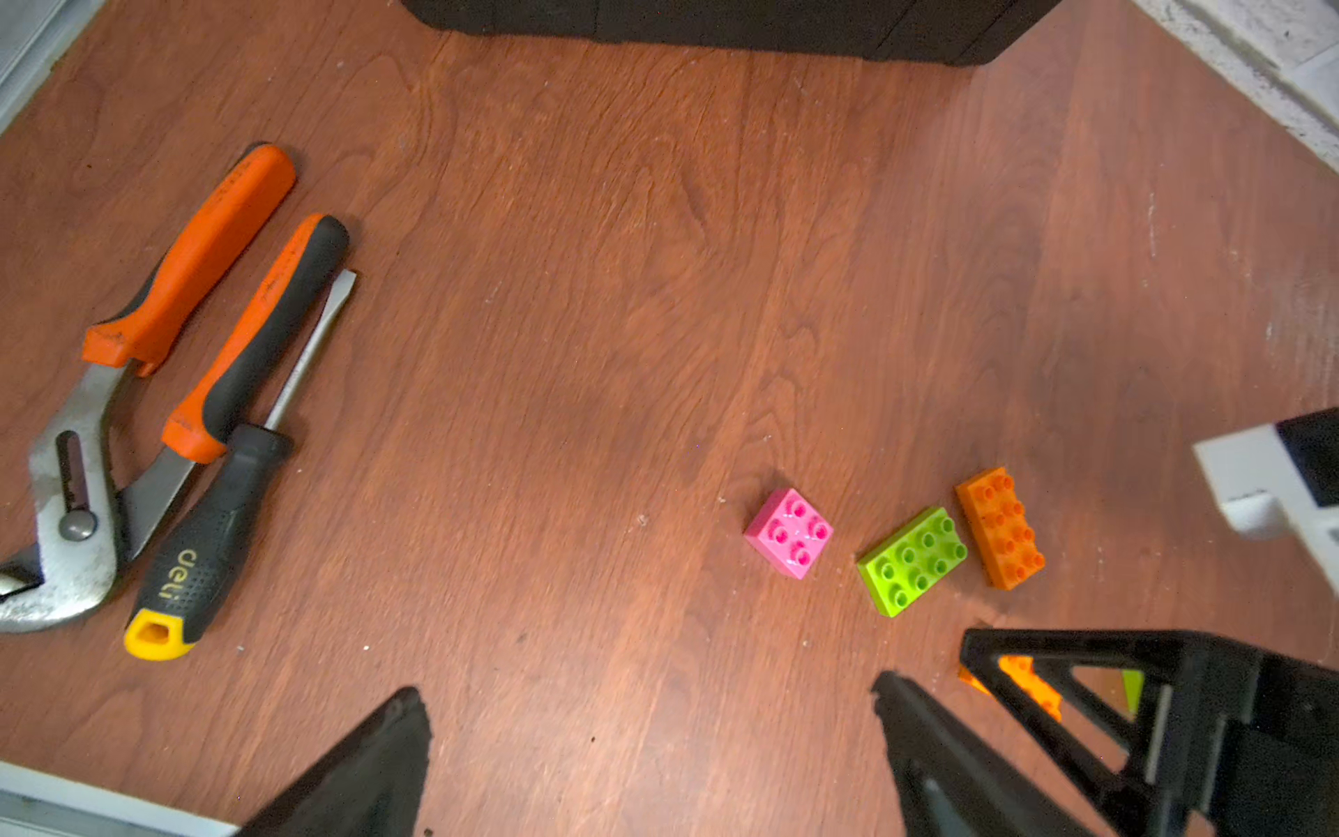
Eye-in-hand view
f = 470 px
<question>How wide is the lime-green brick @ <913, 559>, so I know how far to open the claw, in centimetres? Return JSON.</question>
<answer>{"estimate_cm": 3.8}</answer>
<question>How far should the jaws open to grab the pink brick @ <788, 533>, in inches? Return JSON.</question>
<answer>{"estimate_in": 1.5}</answer>
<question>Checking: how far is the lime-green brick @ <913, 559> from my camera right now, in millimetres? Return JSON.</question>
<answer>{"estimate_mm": 277}</answer>
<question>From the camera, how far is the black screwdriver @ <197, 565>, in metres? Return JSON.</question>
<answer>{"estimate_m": 0.176}</answer>
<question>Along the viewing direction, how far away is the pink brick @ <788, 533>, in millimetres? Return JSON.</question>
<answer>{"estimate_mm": 245}</answer>
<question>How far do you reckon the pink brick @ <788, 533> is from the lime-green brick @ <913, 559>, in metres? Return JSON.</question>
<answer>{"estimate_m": 0.092}</answer>
